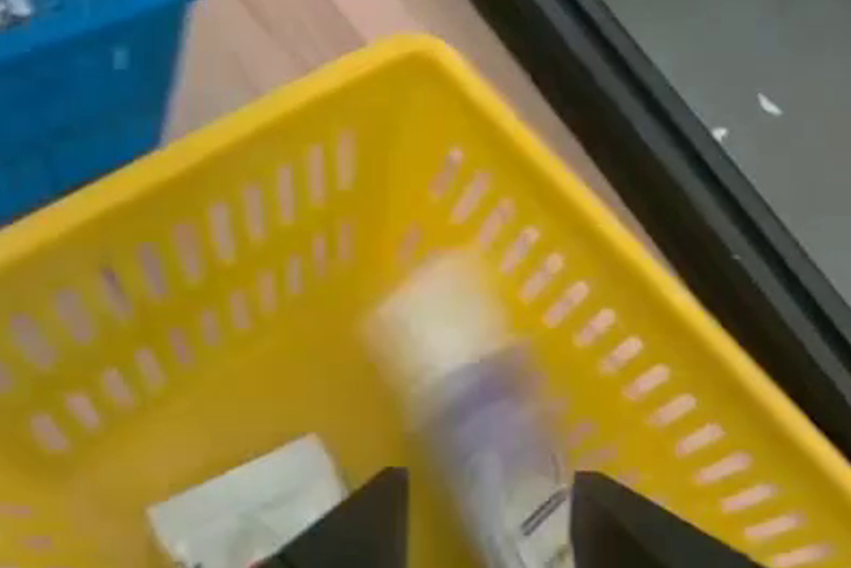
Prompt: If the robot finishes with the white tube near (478, 450) and moves on to the white packet near (240, 512), is its sideways motion in the image to the left or right?
Response: Left

Prompt: Suppose the image is cut in two down the middle and only the left piece is saved. Is the white packet near (240, 512) in the saved piece?
Response: Yes

